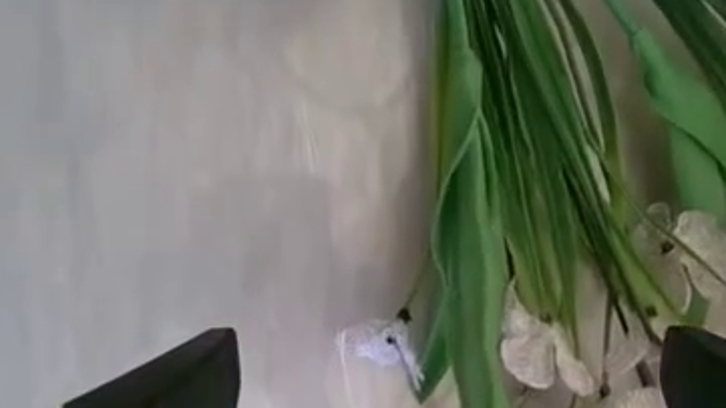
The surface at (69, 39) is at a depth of 20 cm.
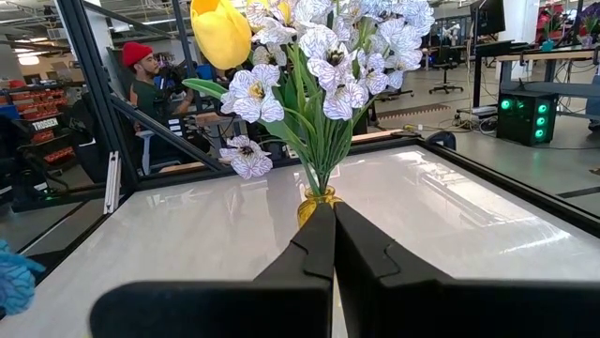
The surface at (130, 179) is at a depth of 78 cm.
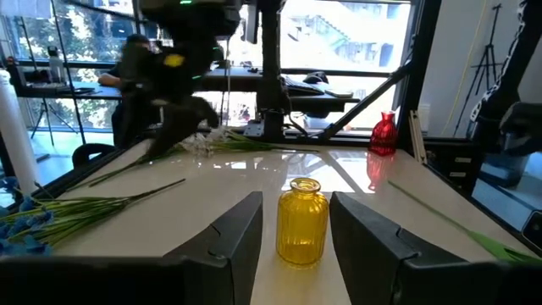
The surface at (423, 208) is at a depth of 49 cm.
